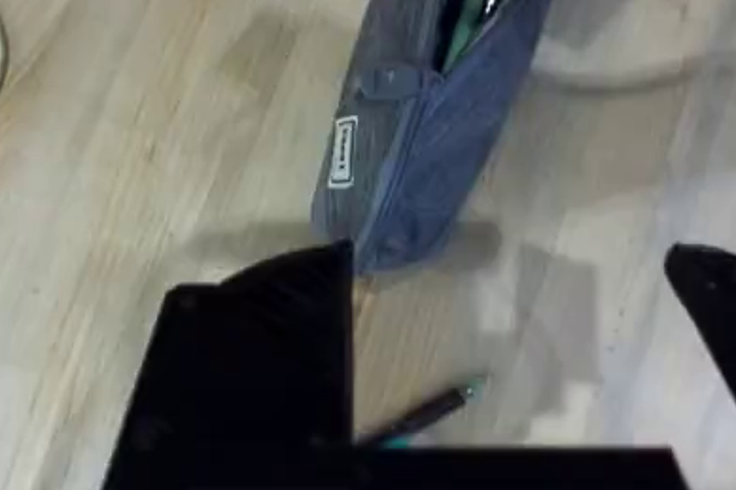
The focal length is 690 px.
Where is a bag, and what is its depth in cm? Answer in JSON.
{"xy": [422, 116], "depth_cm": 31.7}
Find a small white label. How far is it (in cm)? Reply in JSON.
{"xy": [347, 123], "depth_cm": 34.4}
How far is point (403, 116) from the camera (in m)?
0.313
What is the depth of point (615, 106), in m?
0.404
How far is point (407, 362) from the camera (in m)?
0.387
